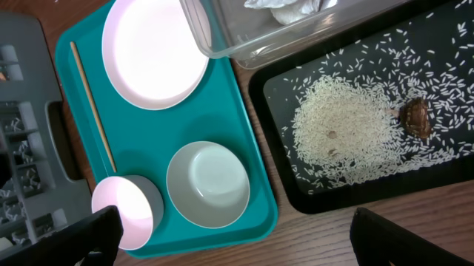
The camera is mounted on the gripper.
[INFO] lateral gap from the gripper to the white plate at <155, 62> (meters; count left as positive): 0.12
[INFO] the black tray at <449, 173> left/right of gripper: right
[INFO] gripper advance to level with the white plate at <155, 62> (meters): 0.31
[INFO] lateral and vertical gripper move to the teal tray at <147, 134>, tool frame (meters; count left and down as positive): 0.15, 0.10
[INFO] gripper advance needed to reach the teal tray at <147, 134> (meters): 0.28
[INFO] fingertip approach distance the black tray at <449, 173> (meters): 0.15
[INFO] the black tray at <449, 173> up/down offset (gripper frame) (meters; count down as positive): 0.08
